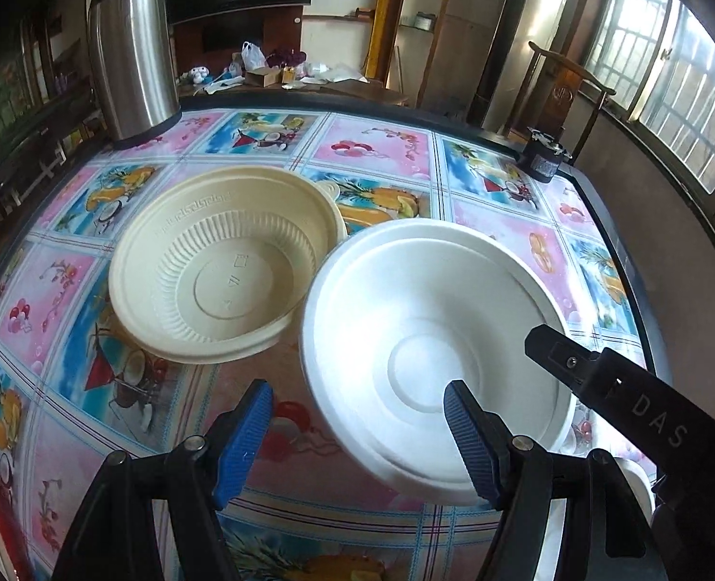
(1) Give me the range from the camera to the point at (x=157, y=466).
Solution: Roughly 6 cm.
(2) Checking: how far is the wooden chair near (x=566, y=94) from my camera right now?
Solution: Roughly 86 cm.
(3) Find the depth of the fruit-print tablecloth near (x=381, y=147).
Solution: Roughly 32 cm.
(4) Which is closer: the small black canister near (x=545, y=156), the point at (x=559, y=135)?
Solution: The small black canister near (x=545, y=156).
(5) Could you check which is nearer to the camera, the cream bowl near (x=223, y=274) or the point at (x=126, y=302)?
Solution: The point at (x=126, y=302).
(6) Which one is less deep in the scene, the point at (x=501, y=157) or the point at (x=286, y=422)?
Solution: The point at (x=286, y=422).
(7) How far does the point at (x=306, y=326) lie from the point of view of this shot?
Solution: Roughly 12 cm.
